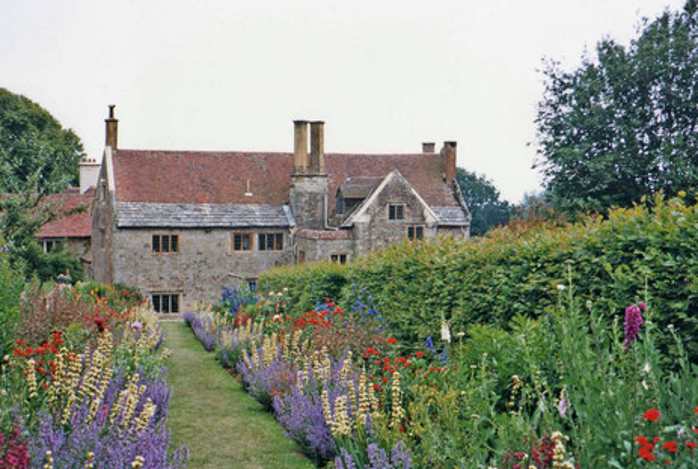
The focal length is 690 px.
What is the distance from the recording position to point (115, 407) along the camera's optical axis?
5.77 meters

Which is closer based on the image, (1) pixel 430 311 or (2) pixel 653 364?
(2) pixel 653 364

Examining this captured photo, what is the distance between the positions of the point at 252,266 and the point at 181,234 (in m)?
3.94

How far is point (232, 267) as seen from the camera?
34649 mm

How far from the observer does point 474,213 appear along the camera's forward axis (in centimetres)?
7670

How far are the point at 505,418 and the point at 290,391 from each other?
4235 mm

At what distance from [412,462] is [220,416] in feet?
13.9

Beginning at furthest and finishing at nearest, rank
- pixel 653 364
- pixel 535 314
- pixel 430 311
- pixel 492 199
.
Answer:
1. pixel 492 199
2. pixel 430 311
3. pixel 535 314
4. pixel 653 364

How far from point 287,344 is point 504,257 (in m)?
4.29

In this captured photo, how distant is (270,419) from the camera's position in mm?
9295

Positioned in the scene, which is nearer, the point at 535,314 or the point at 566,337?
the point at 566,337

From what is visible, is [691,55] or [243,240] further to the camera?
[243,240]

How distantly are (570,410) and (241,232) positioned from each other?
30.6 meters

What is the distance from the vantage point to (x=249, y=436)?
829 centimetres

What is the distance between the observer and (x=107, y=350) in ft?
24.2

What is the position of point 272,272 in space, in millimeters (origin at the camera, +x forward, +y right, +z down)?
(24943, -2810, 1376)

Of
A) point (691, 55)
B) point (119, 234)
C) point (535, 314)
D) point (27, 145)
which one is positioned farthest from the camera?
point (27, 145)

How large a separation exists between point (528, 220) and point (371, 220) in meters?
13.9

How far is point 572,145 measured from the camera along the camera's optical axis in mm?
28585

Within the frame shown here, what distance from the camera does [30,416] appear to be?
18.4 ft

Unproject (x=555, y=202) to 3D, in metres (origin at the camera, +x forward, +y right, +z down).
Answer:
(28.27, 8.23, -1.26)

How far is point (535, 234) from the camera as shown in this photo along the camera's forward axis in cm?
893

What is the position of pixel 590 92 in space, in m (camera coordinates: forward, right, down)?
(28.11, 9.51, -5.61)
